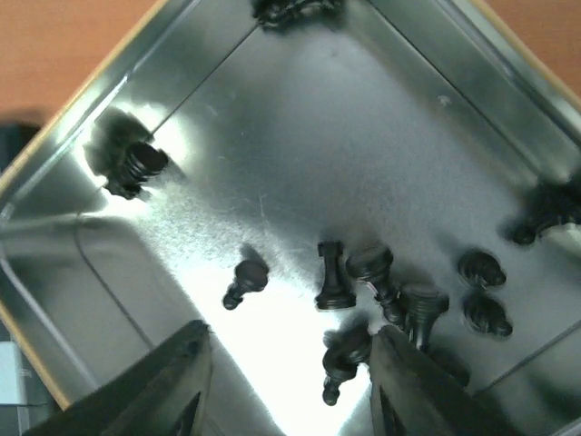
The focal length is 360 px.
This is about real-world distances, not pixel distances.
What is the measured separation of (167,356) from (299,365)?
0.354 ft

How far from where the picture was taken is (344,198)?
157 millimetres

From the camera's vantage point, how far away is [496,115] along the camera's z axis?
5.22 inches

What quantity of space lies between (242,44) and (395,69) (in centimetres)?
7.0

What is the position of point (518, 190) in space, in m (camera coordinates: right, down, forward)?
(0.091, -0.010, 0.140)

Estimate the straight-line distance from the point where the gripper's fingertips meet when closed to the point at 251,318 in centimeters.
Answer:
7.6

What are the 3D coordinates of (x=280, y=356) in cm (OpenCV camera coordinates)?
(-0.4, 6.5, 16.5)

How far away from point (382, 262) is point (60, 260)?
14.7 centimetres

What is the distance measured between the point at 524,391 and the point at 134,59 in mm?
185

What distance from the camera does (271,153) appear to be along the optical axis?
163 mm

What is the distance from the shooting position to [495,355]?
143mm

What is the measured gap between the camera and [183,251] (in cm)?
17.3

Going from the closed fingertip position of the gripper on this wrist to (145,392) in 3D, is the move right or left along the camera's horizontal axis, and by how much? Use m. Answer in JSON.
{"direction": "left", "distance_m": 0.025}

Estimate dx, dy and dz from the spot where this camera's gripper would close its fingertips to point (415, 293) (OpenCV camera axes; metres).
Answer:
(0.049, -0.001, 0.047)

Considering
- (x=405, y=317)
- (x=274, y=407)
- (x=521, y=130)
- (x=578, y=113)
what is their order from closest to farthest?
(x=578, y=113) < (x=521, y=130) < (x=405, y=317) < (x=274, y=407)

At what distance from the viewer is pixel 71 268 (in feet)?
0.55

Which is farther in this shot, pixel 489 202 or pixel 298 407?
pixel 298 407

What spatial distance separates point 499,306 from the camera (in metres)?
0.14

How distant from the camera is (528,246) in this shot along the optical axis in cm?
13.9

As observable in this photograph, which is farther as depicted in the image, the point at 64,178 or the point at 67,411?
the point at 64,178

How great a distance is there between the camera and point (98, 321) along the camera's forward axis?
15.9 centimetres

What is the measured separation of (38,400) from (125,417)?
0.573ft

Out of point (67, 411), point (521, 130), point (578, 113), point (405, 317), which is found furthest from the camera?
point (405, 317)

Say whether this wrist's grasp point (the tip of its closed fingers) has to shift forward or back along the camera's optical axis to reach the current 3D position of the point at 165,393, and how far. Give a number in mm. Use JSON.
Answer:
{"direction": "back", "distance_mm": 33}

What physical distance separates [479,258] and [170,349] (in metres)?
0.12

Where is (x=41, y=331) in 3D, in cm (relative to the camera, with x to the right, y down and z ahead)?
(-9.4, 4.3, 13.2)
